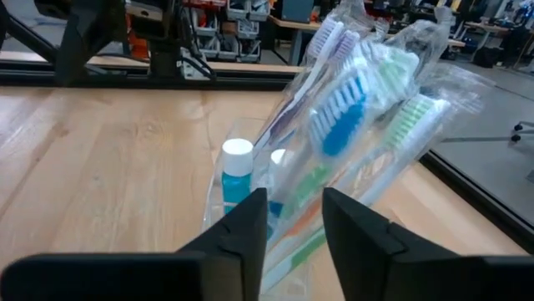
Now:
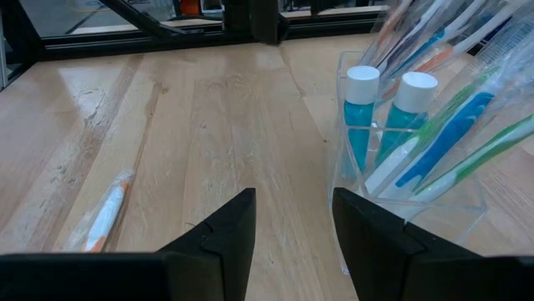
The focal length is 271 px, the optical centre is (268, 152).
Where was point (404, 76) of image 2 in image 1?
[273, 153]
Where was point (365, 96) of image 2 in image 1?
[239, 169]
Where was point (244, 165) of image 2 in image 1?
[128, 225]
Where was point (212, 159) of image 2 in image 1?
[93, 216]
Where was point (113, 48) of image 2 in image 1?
[15, 78]
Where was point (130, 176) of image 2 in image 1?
out of view
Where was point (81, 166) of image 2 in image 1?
out of view
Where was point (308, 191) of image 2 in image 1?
hidden
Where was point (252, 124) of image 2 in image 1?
[151, 178]
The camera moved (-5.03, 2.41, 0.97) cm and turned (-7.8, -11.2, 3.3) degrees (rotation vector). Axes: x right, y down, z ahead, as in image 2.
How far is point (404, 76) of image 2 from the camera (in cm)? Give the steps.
In image 1: (273, 153)
Lens distortion: small
Corrected for the turn = (273, 153) rotated by (7.8, 11.2, -3.3) degrees = (326, 114)
Disparity in x = 326 - 404 = -78 px
Pixels from centre = 326 - 268 = 58 px
Depth = (focal length · move right - pixels from centre · move ahead) / disparity = (271 · (-5.03) - 58 · 0.97) / (-78) = (-1363.13 - 56.26) / (-78) = -1419.39 / (-78) = 18.2 cm
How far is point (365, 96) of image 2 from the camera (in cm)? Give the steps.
In image 1: (239, 169)
Lens distortion: small
Corrected for the turn = (239, 169) rotated by (7.8, 11.2, -3.3) degrees = (292, 132)
Disparity in x = 292 - 365 = -73 px
Pixels from centre = 292 - 268 = 24 px
Depth = (focal length · move right - pixels from centre · move ahead) / disparity = (271 · (-5.03) - 24 · 0.97) / (-73) = (-1363.13 - 23.28) / (-73) = -1386.41 / (-73) = 19.0 cm
